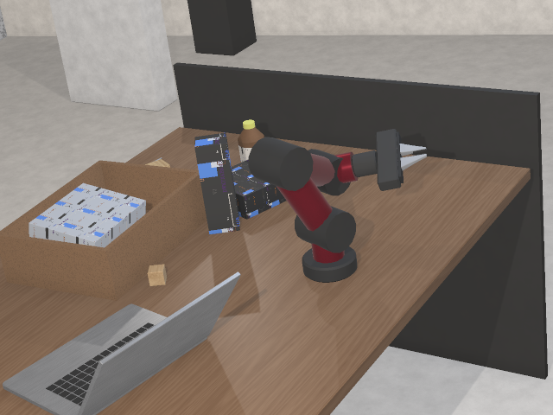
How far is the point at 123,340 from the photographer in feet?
7.450

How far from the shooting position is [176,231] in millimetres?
2624

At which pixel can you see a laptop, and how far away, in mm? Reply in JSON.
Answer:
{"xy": [124, 367], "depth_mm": 2003}

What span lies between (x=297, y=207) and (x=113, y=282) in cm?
43.0

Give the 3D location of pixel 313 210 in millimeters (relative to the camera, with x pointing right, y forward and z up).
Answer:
(74, 2322, -6)

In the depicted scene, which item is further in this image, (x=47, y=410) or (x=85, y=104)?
(x=85, y=104)

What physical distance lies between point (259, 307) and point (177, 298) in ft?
0.618

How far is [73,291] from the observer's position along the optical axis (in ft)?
8.176

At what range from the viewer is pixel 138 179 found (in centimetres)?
279.0

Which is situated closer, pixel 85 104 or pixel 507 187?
pixel 507 187

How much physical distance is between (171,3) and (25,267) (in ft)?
12.716

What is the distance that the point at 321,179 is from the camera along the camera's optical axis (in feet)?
8.166

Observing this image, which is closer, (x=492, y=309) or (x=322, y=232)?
(x=322, y=232)

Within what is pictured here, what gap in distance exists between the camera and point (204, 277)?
2484mm

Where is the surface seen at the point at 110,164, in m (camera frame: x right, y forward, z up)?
(-0.405, 2.811, 0.104)

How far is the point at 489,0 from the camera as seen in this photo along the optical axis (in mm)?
5562

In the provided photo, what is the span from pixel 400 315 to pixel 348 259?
0.672 feet

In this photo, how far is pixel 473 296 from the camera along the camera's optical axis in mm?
3066
